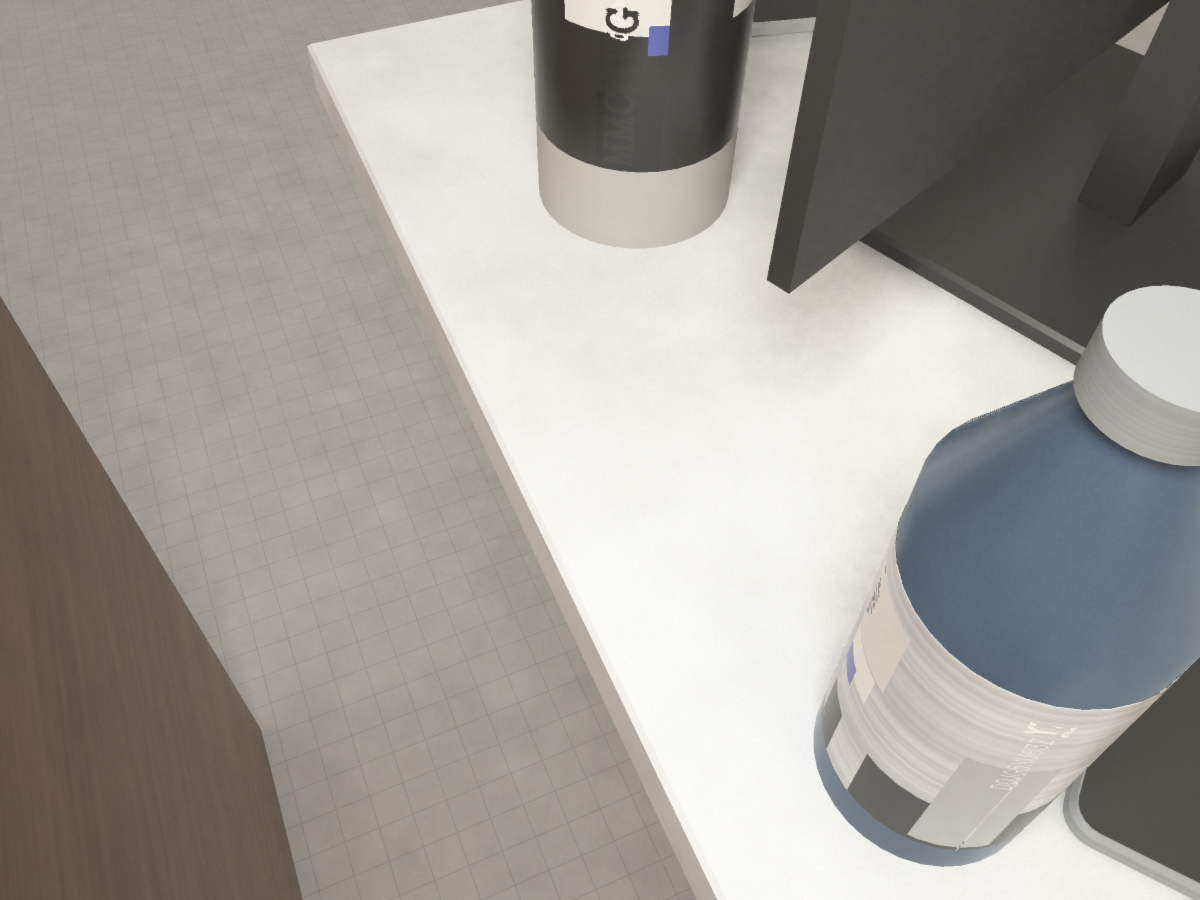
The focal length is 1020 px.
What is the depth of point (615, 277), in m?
0.44
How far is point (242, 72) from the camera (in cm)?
184.3
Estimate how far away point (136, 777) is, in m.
0.54
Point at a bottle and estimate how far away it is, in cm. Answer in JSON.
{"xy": [1027, 598], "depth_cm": 19.2}
